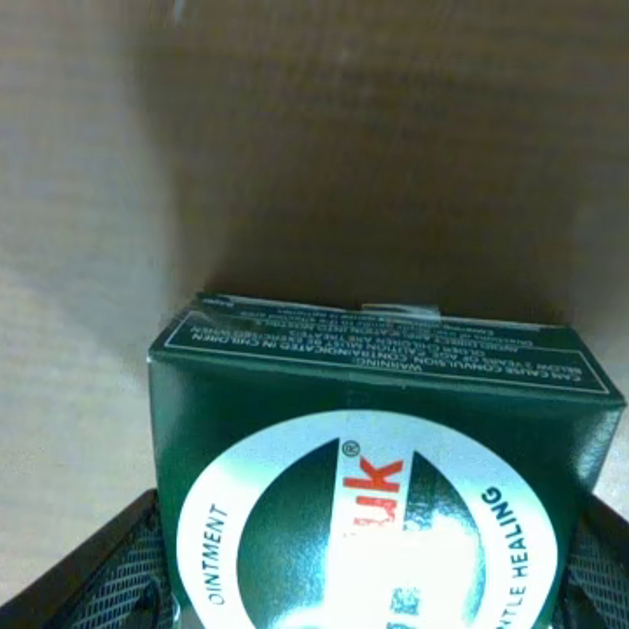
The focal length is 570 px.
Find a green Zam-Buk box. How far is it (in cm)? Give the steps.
Location: (383, 437)
Edge pixels: (158, 462), (601, 462)
Size in pixels = 601 - 158 = 443 px
True size ≈ 5.8 cm
Depth = focal length × true size / size in pixels = 570 × 5.8 / 443 = 7.5 cm
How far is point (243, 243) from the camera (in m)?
0.09
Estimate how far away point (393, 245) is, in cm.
8.8
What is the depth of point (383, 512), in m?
0.07
